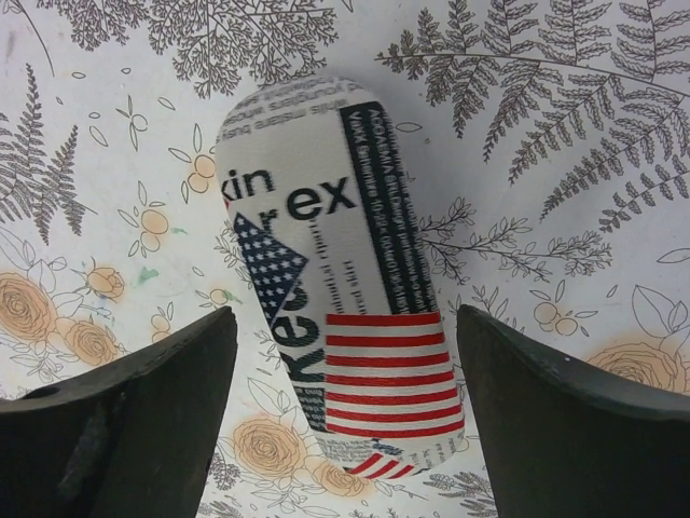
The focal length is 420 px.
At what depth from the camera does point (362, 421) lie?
0.150m

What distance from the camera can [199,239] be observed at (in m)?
0.184

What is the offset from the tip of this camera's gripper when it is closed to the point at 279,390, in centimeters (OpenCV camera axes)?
(-3.2, 4.2, 5.7)

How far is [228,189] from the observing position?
5.20 inches

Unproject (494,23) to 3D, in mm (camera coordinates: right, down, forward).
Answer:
(48, -79, 137)

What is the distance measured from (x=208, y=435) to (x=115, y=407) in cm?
5.1

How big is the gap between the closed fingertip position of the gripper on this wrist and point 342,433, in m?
0.042

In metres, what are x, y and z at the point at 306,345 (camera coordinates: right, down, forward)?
(-0.014, 0.028, 0.143)

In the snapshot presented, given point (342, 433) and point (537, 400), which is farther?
point (342, 433)

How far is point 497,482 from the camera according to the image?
11.1cm

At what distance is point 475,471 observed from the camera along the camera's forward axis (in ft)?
0.668

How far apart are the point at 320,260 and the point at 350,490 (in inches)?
5.91

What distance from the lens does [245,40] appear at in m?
0.152

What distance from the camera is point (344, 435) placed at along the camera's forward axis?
153 millimetres

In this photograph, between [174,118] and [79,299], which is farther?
[79,299]

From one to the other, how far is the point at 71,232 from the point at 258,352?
0.337 ft

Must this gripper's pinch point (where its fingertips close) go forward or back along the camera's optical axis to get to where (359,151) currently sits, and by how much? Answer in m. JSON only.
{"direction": "back", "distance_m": 0.023}

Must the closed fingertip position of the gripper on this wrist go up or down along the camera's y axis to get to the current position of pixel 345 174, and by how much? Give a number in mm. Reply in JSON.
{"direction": "up", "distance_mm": 46}

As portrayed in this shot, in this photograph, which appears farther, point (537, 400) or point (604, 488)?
point (537, 400)

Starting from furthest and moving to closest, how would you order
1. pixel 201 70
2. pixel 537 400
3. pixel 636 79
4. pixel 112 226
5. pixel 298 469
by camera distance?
pixel 298 469 > pixel 112 226 > pixel 201 70 > pixel 636 79 > pixel 537 400

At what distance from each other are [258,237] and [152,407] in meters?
0.061

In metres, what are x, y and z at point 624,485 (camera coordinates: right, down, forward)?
(0.040, 0.032, 0.061)

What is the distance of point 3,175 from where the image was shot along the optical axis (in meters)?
0.189

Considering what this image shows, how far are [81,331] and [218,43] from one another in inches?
6.22

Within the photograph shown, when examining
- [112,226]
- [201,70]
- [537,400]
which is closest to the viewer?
[537,400]

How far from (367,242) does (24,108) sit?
0.526 ft

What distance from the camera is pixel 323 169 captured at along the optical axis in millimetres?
126
